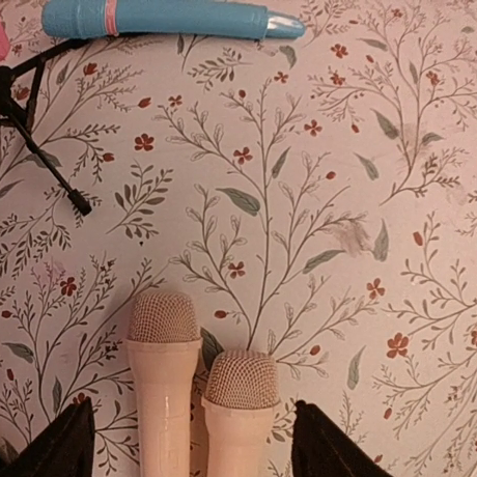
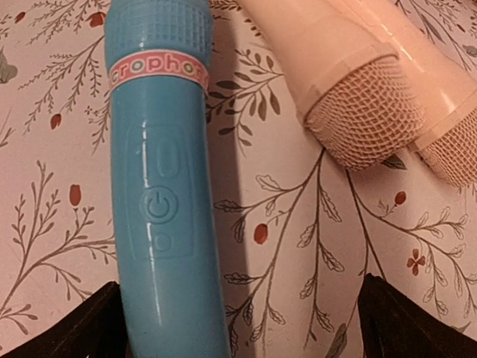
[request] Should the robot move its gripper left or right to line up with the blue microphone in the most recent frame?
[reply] left
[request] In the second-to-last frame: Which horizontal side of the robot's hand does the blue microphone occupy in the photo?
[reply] left
